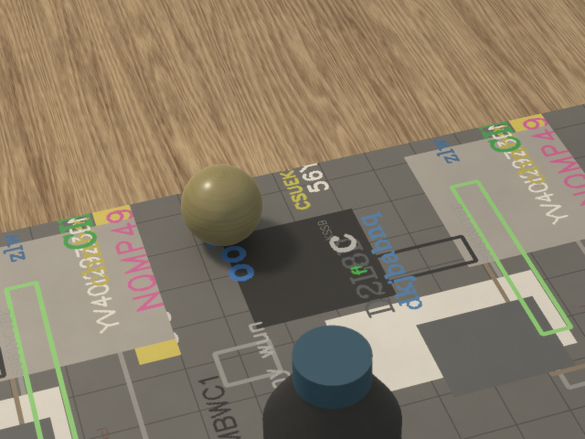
Q1. Roughly how far is point <1, 281> from the ball at pixel <221, 205> in the actual scene in cm?
A1. 12.2 cm

Q2. Point <227, 155> farther than point <136, 390> by in cm?
A2. 128.1 cm

Q3. is the ball at pixel <221, 205> nearer to camera compared to point <393, 437>
Write 1 for yes and 0 for no.
A3. 0

Q4. Depth estimate for point <350, 338>, please. Report lengths in cm.
A4. 51.5 cm

Q5. For this image, determine the depth of point <498, 145>. Report lengths in cm.
A5. 78.5 cm

Q6. Point <1, 281> is it farther from camera than point <315, 372>? Write 1 for yes and 0 for no.
A6. 1

Q7. How far apart, point to point, are point <393, 437> and point <136, 390> in cm?
A7. 17.4 cm

